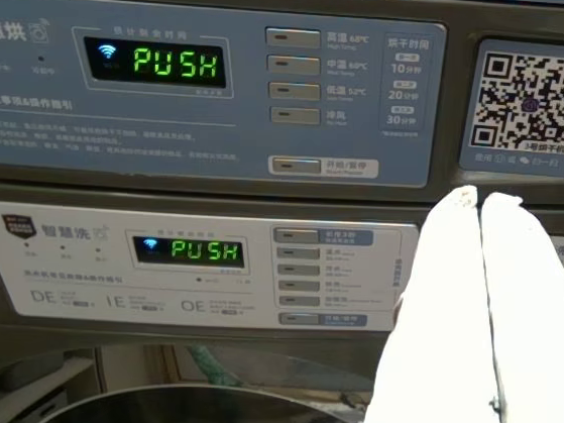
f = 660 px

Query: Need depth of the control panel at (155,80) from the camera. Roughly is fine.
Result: Its depth is about 38 centimeters.
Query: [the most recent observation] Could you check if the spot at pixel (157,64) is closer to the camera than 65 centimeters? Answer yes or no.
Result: yes
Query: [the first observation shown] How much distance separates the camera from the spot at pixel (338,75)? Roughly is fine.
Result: 36 centimeters from the camera.
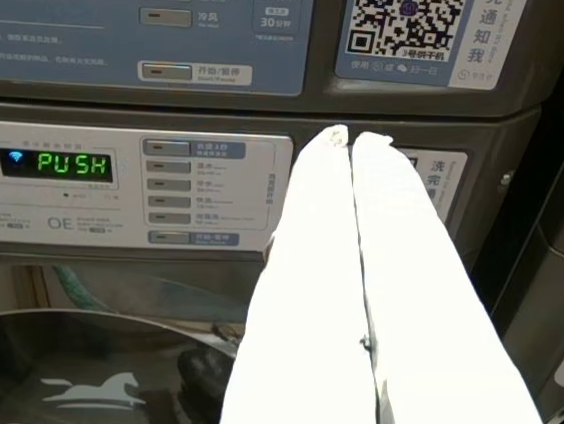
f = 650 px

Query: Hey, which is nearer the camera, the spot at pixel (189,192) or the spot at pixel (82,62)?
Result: The spot at pixel (82,62) is the nearer one.
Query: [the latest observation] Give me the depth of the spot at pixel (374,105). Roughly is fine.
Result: That's 41 centimeters.
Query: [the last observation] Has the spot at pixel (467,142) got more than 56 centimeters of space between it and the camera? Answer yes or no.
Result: no
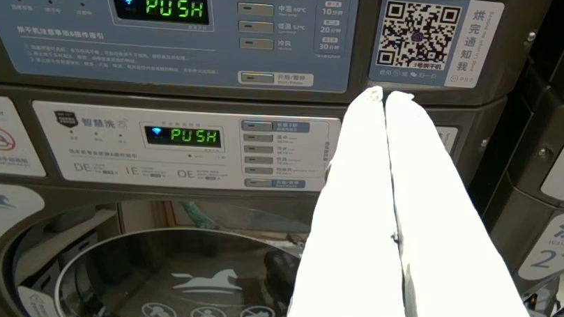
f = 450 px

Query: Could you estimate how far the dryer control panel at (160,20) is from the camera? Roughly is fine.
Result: About 37 centimeters.
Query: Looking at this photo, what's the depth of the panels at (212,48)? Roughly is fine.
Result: Approximately 38 centimeters.
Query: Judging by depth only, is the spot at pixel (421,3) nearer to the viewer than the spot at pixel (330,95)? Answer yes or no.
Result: yes
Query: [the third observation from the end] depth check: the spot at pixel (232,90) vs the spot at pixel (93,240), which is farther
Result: The spot at pixel (93,240), it's more distant.
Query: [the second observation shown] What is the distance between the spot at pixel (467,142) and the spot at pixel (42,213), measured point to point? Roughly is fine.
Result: I get 29 centimeters.
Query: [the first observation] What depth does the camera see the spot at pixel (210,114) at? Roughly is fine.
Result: Looks like 39 centimeters.
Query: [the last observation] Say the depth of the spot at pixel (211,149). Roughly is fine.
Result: Somewhere near 46 centimeters.
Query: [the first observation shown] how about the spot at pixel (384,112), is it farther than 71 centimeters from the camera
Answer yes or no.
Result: no
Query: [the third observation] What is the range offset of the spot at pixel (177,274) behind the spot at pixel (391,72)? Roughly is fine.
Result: That's about 27 centimeters.
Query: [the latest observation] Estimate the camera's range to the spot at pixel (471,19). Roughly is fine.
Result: The camera is 36 centimeters from the spot at pixel (471,19).
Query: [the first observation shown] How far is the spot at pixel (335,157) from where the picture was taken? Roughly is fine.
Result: Its depth is about 40 centimeters.
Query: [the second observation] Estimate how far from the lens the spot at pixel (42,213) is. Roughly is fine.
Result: Close to 45 centimeters.
